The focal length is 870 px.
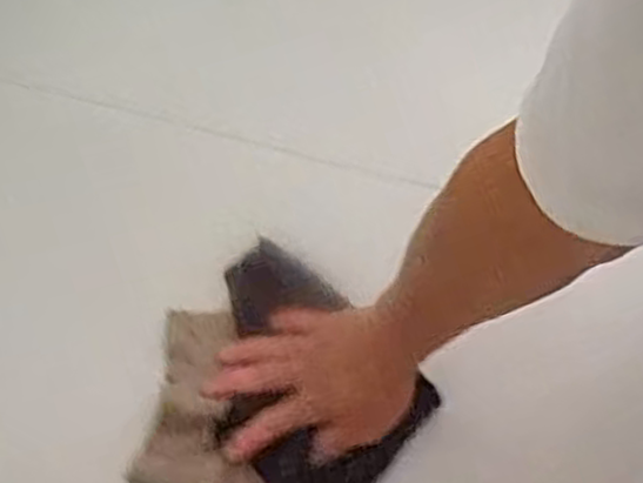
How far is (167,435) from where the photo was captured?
0.606m

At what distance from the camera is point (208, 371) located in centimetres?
61.7

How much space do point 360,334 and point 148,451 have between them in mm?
164

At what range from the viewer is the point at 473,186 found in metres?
0.397

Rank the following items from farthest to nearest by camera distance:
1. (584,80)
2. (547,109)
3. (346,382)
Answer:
(346,382)
(547,109)
(584,80)

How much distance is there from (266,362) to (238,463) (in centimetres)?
7.0

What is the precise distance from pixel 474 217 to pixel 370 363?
0.664 ft

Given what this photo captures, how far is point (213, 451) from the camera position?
0.595 meters

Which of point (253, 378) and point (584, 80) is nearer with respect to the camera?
point (584, 80)

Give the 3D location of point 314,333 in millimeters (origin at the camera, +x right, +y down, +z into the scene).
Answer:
(-5, 64, 610)

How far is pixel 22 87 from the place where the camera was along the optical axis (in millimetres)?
745

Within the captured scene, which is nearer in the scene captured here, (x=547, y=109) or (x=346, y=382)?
(x=547, y=109)

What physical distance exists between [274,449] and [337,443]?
4.4 centimetres

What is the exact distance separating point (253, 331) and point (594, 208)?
1.231 ft

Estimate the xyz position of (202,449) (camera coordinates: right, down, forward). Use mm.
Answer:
(-80, 141, 597)

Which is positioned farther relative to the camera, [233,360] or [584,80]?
[233,360]

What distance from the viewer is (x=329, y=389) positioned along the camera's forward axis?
591 millimetres

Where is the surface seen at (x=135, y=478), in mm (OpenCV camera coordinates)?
(-124, 160, 599)

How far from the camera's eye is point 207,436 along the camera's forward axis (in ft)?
1.966

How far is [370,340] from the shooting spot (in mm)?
592

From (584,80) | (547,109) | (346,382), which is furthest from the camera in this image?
(346,382)

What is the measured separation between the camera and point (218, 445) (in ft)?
1.957

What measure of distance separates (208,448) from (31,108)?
0.336 m
